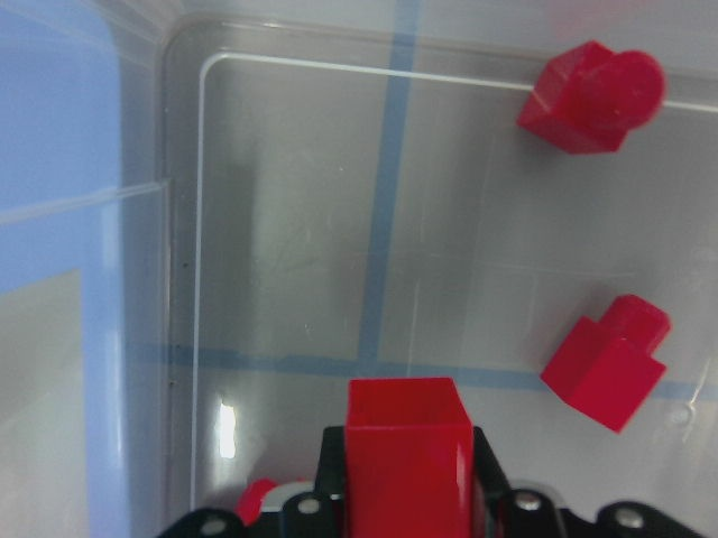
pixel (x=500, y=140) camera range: 23.5 centimetres
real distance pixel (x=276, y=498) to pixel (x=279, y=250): 12.8 centimetres
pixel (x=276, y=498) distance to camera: 13.0 centimetres
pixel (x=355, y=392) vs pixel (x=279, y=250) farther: pixel (x=279, y=250)
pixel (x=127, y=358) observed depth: 22.5 centimetres
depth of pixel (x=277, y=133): 22.9 centimetres
